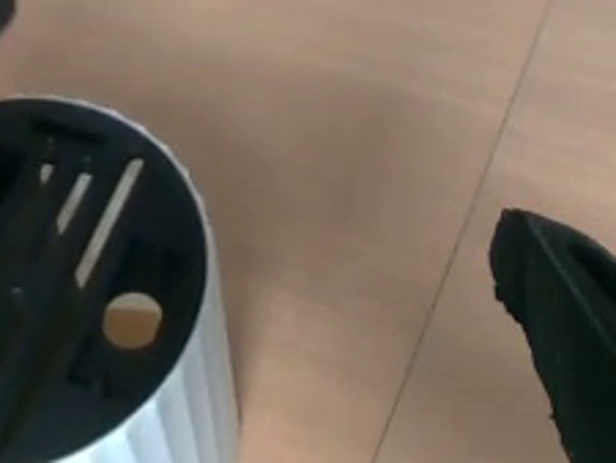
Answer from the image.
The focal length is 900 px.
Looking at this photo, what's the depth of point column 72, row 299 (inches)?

11.9 inches

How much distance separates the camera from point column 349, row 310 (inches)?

20.8 inches

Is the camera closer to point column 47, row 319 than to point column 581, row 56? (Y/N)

Y

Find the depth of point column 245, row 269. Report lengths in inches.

21.2 inches

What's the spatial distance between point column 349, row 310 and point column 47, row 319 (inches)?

10.0 inches

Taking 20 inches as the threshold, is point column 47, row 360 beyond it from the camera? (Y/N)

N

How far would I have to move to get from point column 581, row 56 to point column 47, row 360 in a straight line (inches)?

17.8 inches

